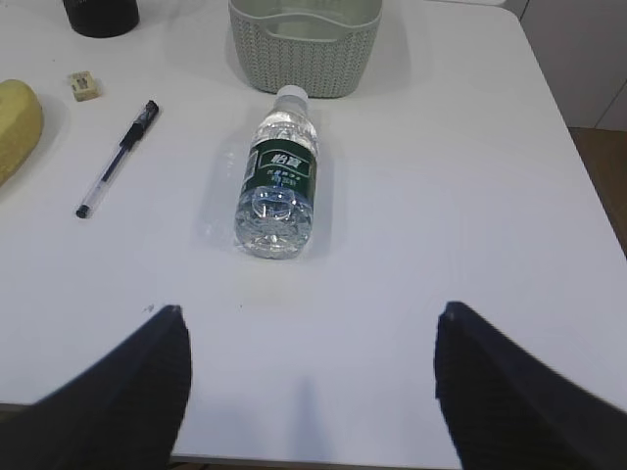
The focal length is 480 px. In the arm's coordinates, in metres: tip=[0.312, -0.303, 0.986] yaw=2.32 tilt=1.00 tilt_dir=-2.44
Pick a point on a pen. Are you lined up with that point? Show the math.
Pen: pixel (149, 113)
Going straight down, the gripper lands at: (280, 446)
Gap right in the image ~ -0.135 m
Gap up in the image ~ 0.303 m
Image right, in the arm's axes = (cos(yaw), sin(yaw)) = (cos(2.32), sin(2.32)) = (-0.681, 0.732)
Image up, in the arm's axes = (-sin(yaw), cos(yaw)) = (-0.732, -0.681)
Move = gap right * image right + gap up * image up = -0.135 * (-0.681, 0.732) + 0.303 * (-0.732, -0.681) = (-0.130, -0.305) m
Target = tip + move = (0.312, -0.303) + (-0.130, -0.305) = (0.182, -0.608) m
Length of the move = sqrt((-0.130)**2 + (-0.305)**2) = 0.332 m
Lined up (within 0.02 m)? 0.332 >= 0.02, so no
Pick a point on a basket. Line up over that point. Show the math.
Basket: pixel (312, 44)
Going straight down, the gripper lands at: (280, 446)
Gap right in the image ~ 0.021 m
Gap up in the image ~ 0.341 m
Image right, in the arm's axes = (cos(yaw), sin(yaw)) = (cos(2.32), sin(2.32)) = (-0.681, 0.732)
Image up, in the arm's axes = (-sin(yaw), cos(yaw)) = (-0.732, -0.681)
Move = gap right * image right + gap up * image up = 0.021 * (-0.681, 0.732) + 0.341 * (-0.732, -0.681) = (-0.264, -0.217) m
Target = tip + move = (0.312, -0.303) + (-0.264, -0.217) = (0.048, -0.520) m
Length of the move = sqrt((-0.264)**2 + (-0.217)**2) = 0.342 m
Lined up before the move (within 0.02 m)? 0.342 >= 0.02, so no
